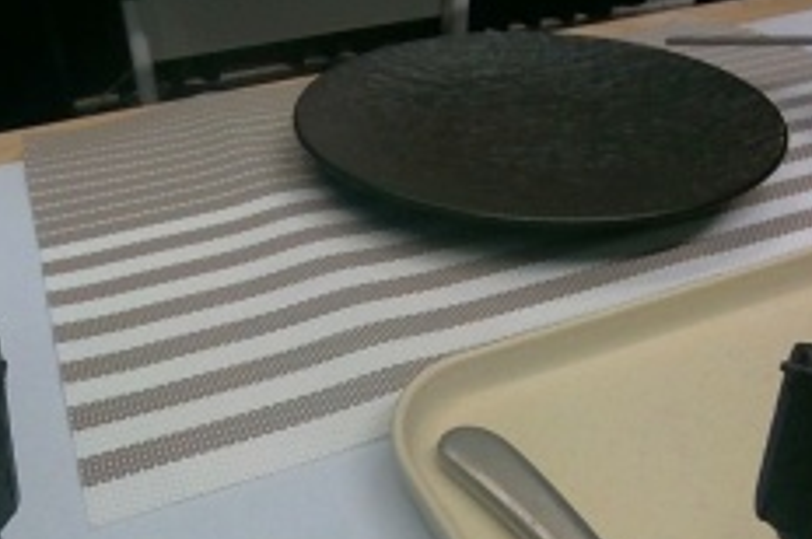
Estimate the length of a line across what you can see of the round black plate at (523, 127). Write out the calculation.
Physical size ≈ 20.1 cm
Edges: (295, 111), (784, 146)
Size in pixels = √((784 - 295)² + (146 - 111)²) = 490 px
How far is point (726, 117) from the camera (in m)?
0.333
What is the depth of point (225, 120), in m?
0.404
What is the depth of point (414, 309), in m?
0.262
